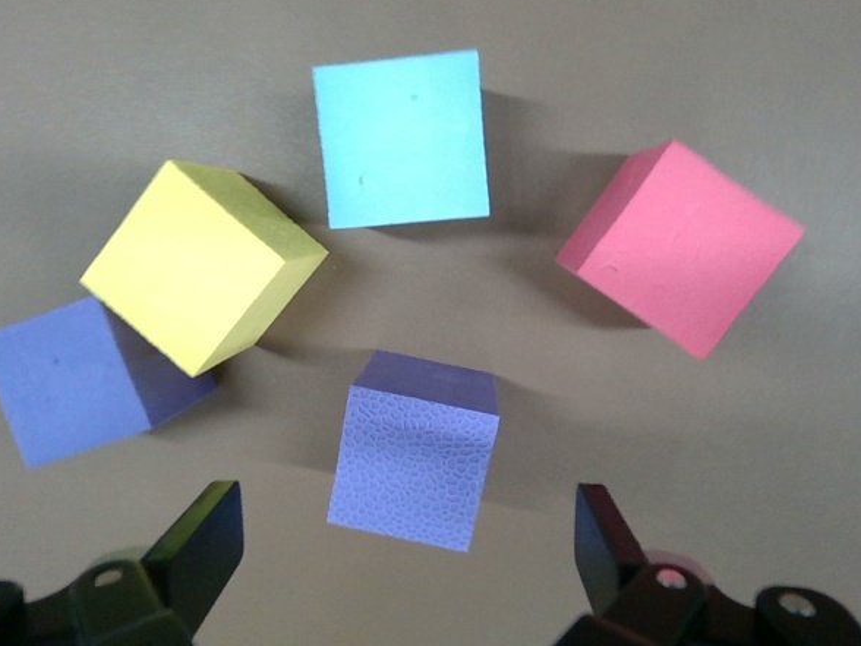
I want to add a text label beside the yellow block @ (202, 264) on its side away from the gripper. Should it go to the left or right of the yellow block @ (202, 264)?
left
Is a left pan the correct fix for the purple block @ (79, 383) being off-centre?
yes
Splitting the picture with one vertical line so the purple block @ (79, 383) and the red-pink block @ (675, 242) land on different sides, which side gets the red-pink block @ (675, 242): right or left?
right
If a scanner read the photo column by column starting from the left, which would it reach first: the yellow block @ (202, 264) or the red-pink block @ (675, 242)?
the yellow block
